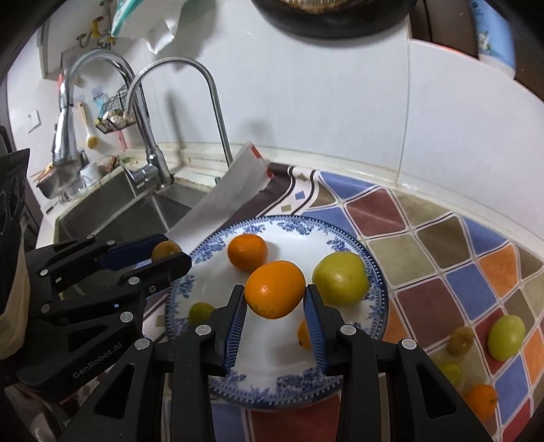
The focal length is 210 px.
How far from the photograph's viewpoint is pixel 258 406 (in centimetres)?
11.5

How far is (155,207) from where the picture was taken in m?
0.410

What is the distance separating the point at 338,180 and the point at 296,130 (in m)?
0.105

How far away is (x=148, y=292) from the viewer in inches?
4.17

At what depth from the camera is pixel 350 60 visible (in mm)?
180

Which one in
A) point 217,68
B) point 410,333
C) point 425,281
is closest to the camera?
point 410,333

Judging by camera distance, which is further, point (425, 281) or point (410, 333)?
point (425, 281)

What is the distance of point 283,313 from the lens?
109mm

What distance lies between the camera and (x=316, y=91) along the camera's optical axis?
237 millimetres

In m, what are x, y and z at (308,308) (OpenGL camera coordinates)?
(0.018, -0.040, -0.107)

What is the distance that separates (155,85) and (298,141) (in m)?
0.449

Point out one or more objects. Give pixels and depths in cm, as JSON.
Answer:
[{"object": "white sheet", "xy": [231, 194], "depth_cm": 29.7}, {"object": "mat", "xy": [425, 245], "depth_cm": 22.3}, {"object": "orange", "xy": [275, 289], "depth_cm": 10.7}, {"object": "small green fruit", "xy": [201, 313], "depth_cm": 16.7}, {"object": "blue-and-white plate", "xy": [376, 272], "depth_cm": 19.2}, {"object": "large green fruit", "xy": [340, 277], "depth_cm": 16.0}]

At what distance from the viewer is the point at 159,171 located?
1.451ft

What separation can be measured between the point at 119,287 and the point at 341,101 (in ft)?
0.993

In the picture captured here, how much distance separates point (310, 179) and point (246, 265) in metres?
0.166

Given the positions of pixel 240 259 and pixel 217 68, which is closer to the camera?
pixel 240 259

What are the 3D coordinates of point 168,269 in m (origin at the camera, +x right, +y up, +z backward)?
(-0.071, -0.024, -0.127)

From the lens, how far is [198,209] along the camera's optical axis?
0.267 meters
